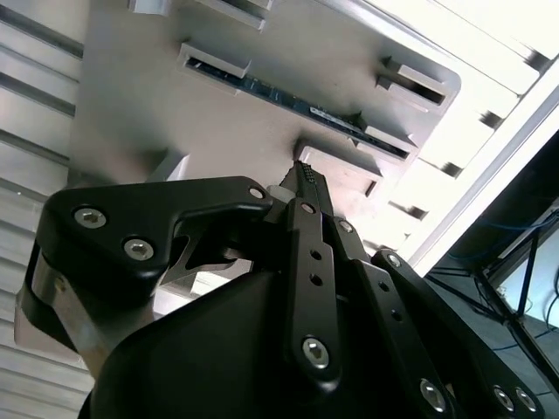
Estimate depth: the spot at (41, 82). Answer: 21.9cm
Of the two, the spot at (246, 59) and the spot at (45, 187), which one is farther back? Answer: The spot at (45, 187)
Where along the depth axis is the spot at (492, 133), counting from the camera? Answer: 22.7cm
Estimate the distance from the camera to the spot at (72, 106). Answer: 22.6cm
